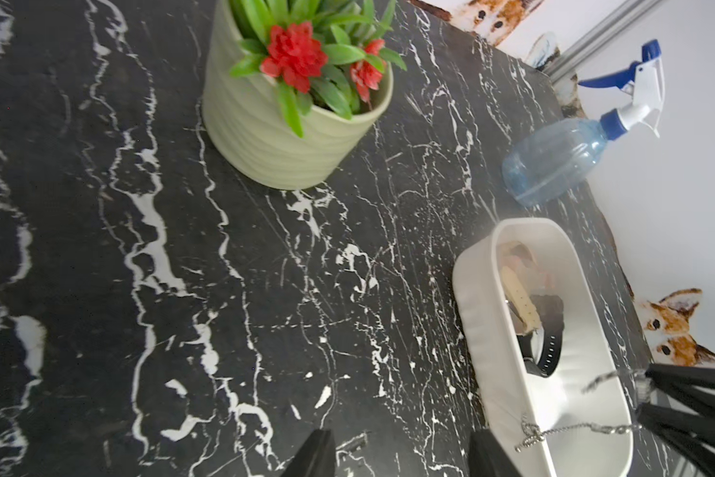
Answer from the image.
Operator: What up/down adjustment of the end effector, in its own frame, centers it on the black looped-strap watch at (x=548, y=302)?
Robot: You'd move 9.9 centimeters down.
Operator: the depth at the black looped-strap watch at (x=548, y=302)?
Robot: That's 33.8 centimeters.
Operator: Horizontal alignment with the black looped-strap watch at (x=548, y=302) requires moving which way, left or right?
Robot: The answer is right.
